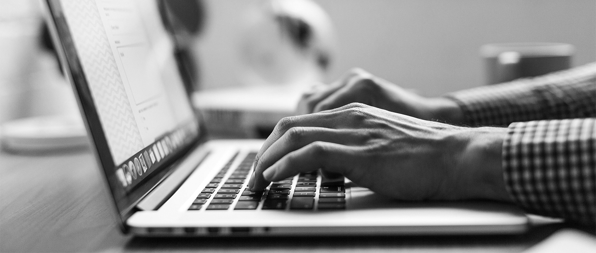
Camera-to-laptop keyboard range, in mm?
432
